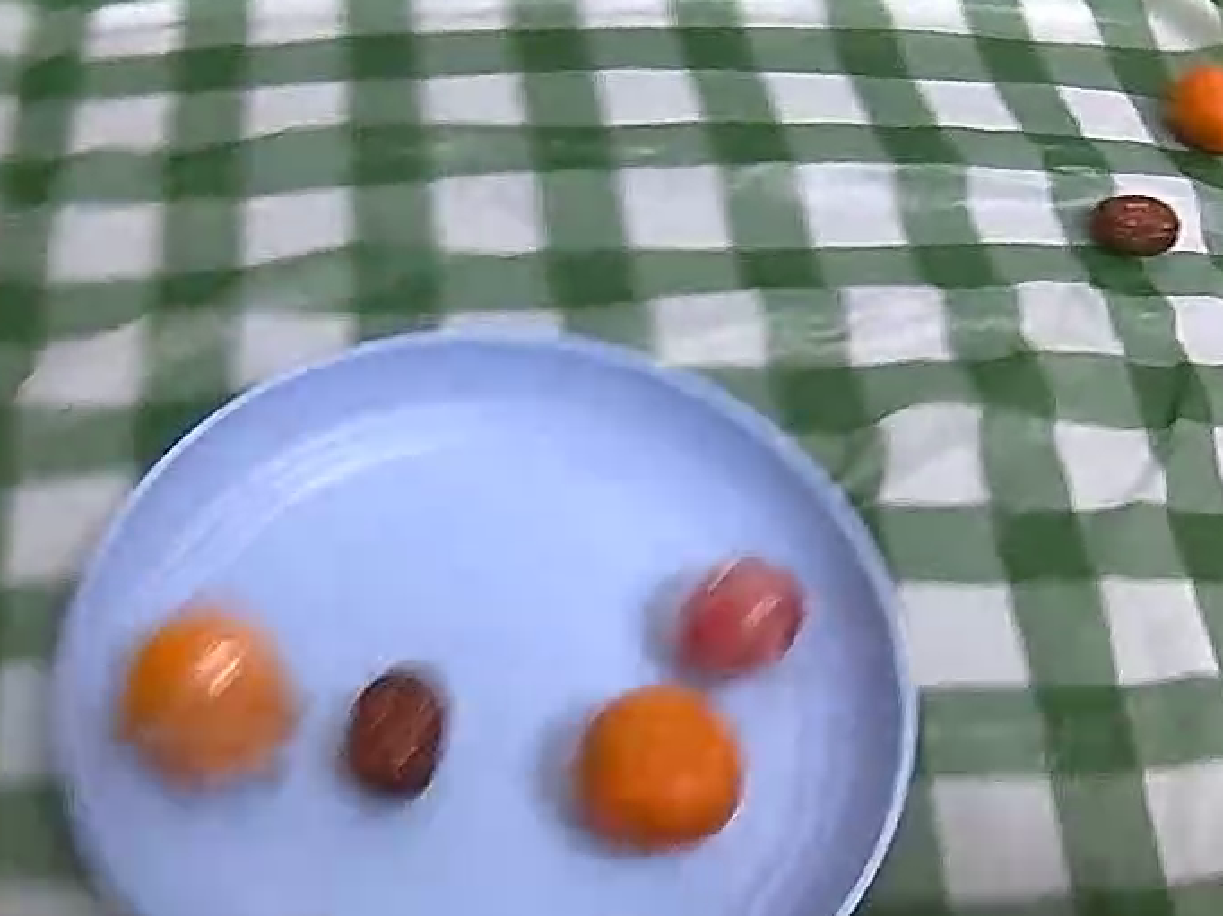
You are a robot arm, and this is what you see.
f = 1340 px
In the camera's image, would moving the orange fruit located at (1213, 108) straight to the left head it toward the dark red fruit located at (397, 730)?
a. yes
b. no
a. yes
If the image were rotated 90 degrees clockwise, would the orange fruit located at (1213, 108) be above or below the dark red fruit located at (397, 730)?
a. above
b. below
b. below
After turning the picture upside down, would the dark red fruit located at (397, 730) end up nearer the top edge than the orange fruit located at (1213, 108)?
a. yes
b. no
a. yes
